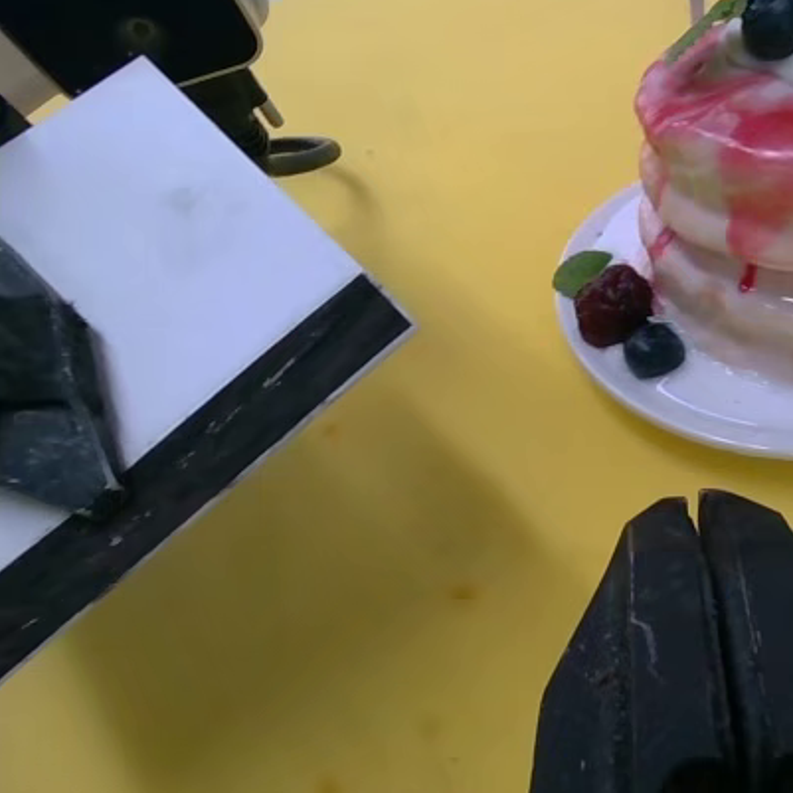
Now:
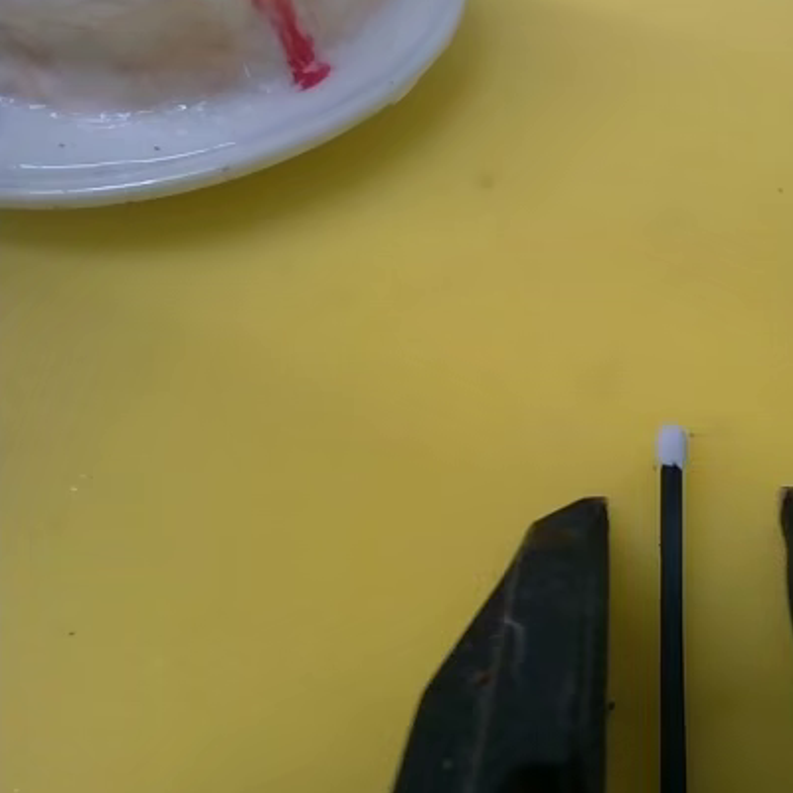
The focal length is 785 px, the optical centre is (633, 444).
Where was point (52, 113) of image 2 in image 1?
[731, 373]
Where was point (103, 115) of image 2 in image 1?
[766, 383]
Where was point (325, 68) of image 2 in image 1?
out of view
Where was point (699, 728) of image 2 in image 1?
out of view
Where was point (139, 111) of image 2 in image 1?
[792, 386]
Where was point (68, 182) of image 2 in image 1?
[740, 435]
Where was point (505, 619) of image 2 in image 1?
on the gripper
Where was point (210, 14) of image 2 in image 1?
out of view
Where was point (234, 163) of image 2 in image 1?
out of view
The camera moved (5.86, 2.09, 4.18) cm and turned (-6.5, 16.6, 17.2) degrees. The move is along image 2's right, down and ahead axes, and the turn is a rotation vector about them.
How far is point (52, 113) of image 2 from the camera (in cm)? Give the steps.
Same point in image 1: (731, 373)
Lens distortion: too large to triangulate
Depth ≈ 12.5 cm
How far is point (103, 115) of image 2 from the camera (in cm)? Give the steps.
Same point in image 1: (766, 383)
Lens distortion: too large to triangulate
Depth ≈ 12.5 cm
